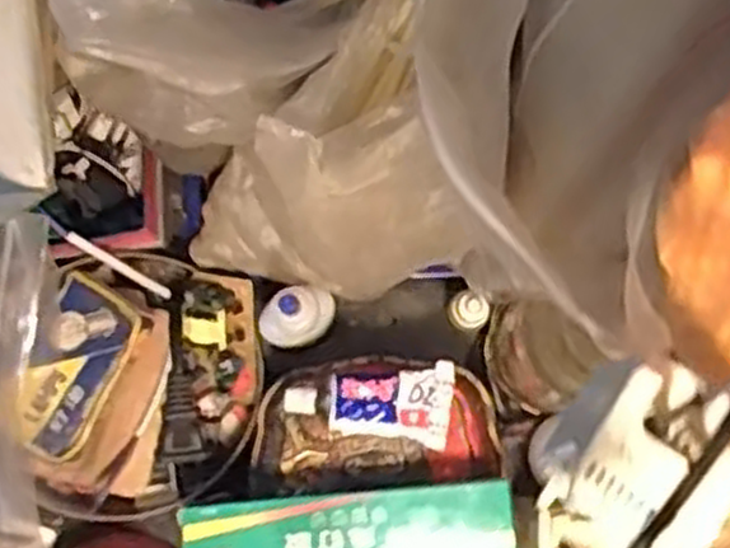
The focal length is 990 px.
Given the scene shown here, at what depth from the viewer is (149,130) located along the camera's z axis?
17.89 inches

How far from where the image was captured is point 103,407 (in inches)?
19.04

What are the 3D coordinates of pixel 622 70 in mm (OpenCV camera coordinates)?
(83, -65, 313)

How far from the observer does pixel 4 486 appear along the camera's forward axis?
49.6cm

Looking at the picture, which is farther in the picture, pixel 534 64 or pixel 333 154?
pixel 534 64

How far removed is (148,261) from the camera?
0.511 metres

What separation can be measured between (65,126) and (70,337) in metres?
0.119

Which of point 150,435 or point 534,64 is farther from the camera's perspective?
point 150,435

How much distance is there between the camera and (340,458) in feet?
1.525

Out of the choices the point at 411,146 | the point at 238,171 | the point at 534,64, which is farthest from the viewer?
the point at 238,171

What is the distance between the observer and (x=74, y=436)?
0.479 metres

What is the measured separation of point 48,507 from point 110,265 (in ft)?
0.406

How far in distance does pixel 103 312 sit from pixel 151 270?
0.120 ft

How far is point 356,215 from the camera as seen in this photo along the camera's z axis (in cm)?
34.3

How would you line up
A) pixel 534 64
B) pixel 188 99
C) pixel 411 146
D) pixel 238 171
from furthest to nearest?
1. pixel 238 171
2. pixel 188 99
3. pixel 534 64
4. pixel 411 146

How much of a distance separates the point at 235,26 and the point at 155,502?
262 mm

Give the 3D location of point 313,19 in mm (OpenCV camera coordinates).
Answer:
(-20, -98, 379)

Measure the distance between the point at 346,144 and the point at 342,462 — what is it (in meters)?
0.191

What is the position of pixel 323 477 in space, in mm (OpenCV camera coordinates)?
(-18, 92, 462)

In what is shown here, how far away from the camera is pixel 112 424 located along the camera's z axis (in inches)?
19.43

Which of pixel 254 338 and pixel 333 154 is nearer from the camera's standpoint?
pixel 333 154

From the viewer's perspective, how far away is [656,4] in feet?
0.946

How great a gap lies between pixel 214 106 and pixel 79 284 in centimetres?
13.8
